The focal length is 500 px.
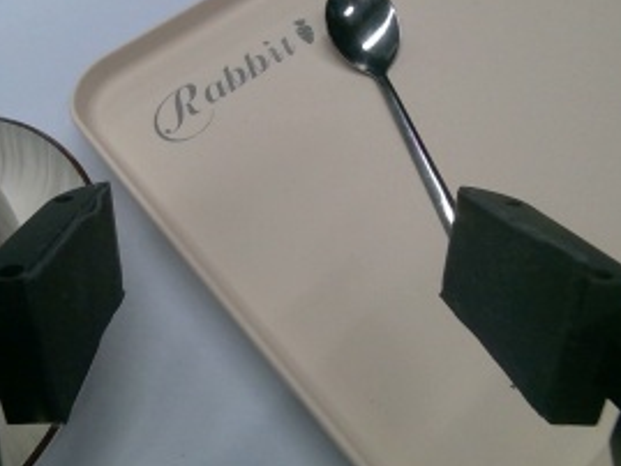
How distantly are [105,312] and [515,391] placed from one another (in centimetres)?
13.5

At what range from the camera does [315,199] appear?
208mm

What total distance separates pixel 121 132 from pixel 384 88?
125 millimetres

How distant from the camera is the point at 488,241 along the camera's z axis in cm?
9.6

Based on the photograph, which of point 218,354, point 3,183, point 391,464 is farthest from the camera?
point 3,183

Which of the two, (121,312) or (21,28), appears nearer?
(121,312)

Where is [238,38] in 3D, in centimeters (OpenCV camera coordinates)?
(-3.8, -10.3, 25.9)

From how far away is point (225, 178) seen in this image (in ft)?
0.70

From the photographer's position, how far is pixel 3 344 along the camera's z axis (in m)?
0.07

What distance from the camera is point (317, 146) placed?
22.2 cm

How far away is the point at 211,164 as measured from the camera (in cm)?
21.7

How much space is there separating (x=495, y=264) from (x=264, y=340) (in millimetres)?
102

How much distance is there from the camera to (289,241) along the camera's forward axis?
0.649 ft

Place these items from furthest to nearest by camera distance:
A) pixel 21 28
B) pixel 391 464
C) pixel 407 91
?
pixel 21 28 → pixel 407 91 → pixel 391 464

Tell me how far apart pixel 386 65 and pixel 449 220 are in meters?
0.09

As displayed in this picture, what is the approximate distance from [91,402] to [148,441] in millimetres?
26

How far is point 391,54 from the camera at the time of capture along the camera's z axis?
0.802ft

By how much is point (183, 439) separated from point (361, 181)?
4.76 inches

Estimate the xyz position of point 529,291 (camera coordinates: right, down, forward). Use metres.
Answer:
(0.035, 0.010, 0.087)

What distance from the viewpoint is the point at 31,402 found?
2.86 inches

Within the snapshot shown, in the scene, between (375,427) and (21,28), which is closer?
(375,427)

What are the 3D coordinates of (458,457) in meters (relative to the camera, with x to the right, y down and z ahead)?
(0.045, 0.069, 0.160)

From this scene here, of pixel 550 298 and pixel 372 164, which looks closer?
pixel 550 298
